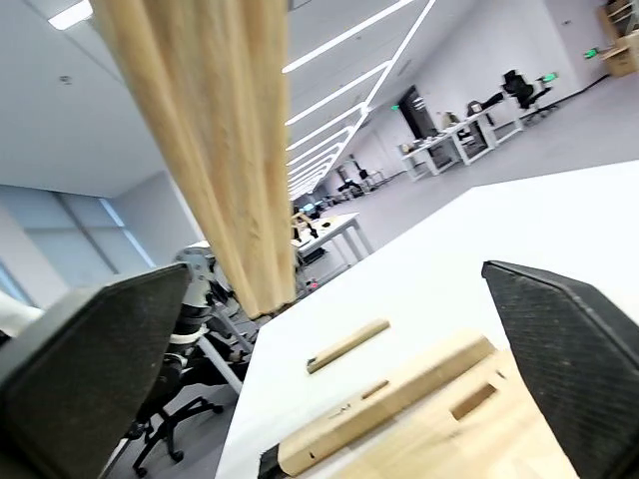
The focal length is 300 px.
1. Depth reading at the spot at pixel (x=591, y=290), in m?
0.063 meters
2. Camera-to-spot at pixel (x=623, y=290) range, in m?
0.247 meters
3. What is the depth value of the spot at pixel (x=525, y=461), in m?
0.163 meters
4. Which is at less depth: the spot at pixel (x=154, y=349) or the spot at pixel (x=519, y=436)?
the spot at pixel (x=154, y=349)
5. Is the spot at pixel (x=388, y=304) farther from the camera than the spot at pixel (x=271, y=341)? (yes/no)
no
